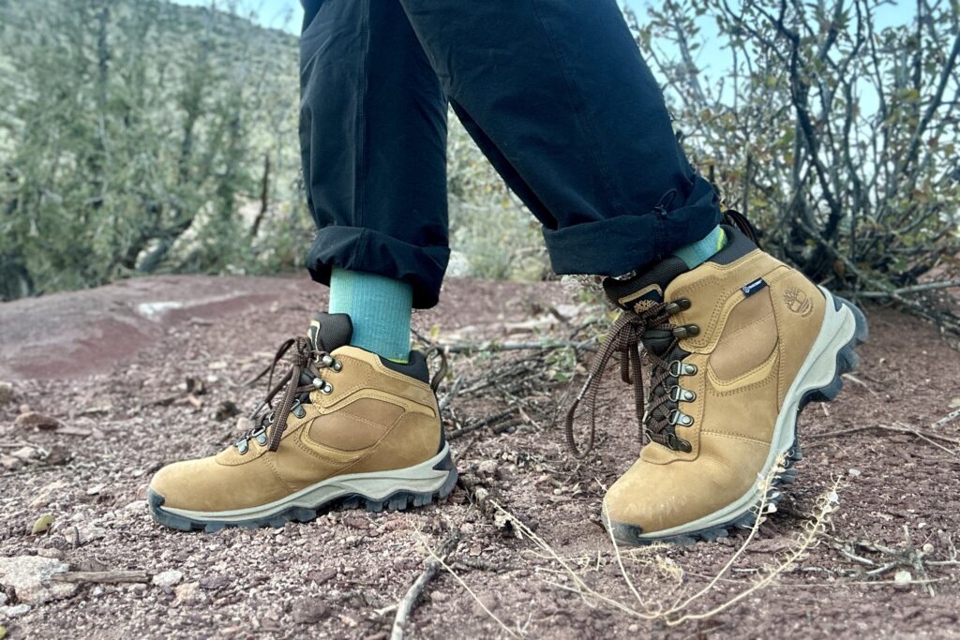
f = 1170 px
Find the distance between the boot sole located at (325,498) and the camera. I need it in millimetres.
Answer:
1157
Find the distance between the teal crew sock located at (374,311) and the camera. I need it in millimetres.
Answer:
1165
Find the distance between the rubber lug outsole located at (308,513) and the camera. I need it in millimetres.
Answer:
1147
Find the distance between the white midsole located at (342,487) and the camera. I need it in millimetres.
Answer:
1156
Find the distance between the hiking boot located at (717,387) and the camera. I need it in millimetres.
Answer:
1060
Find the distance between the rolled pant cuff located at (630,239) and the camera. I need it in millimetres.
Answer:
999
